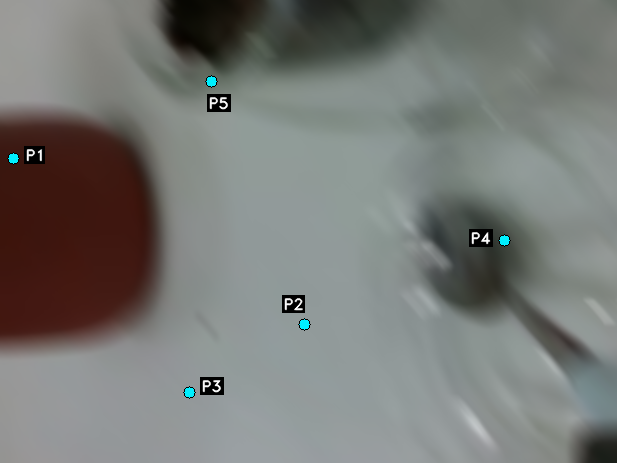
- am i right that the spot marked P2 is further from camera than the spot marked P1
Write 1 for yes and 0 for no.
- 0
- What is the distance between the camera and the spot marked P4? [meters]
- 0.212 meters
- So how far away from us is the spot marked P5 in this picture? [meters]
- 0.167 meters
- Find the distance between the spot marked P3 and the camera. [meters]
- 0.355 meters
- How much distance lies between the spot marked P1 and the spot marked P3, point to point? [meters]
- 0.108 meters
